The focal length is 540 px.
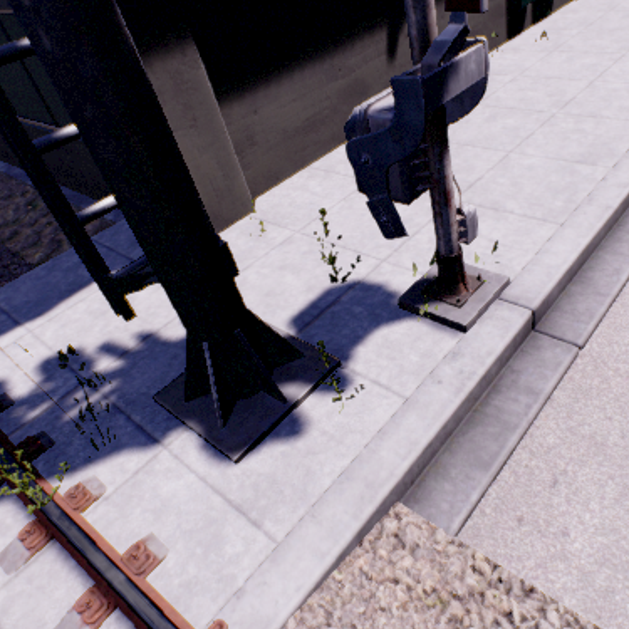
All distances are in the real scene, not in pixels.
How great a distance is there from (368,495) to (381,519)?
185mm

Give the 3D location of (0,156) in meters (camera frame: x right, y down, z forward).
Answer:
(-5.59, -2.91, 10.55)

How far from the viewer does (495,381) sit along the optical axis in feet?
12.9

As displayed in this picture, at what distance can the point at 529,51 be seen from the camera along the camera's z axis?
891 centimetres

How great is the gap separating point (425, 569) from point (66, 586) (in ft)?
6.91

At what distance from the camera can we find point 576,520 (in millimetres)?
3085

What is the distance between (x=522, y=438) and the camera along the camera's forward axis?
359 cm

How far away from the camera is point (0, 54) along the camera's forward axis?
297cm

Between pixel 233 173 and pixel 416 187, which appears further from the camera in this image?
pixel 233 173

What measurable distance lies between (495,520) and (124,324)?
3.80 meters

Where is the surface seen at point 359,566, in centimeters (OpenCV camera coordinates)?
(28, 142, 311)

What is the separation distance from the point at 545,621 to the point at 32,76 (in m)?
8.08

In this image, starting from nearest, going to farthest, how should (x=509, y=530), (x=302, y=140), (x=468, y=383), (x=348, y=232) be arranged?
(x=509, y=530)
(x=468, y=383)
(x=348, y=232)
(x=302, y=140)

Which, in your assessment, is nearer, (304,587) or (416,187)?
(304,587)

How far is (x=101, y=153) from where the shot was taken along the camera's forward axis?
2968mm

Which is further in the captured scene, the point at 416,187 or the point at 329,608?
the point at 416,187

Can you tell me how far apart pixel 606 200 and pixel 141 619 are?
5.02 meters

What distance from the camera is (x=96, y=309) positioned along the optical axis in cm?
576

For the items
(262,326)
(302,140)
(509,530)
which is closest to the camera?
(509,530)

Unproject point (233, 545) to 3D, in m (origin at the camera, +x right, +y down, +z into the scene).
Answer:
(-0.44, 1.36, 3.34)

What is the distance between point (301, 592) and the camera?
9.79 feet

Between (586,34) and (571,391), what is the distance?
8283 mm

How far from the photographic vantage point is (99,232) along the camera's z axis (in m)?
7.16
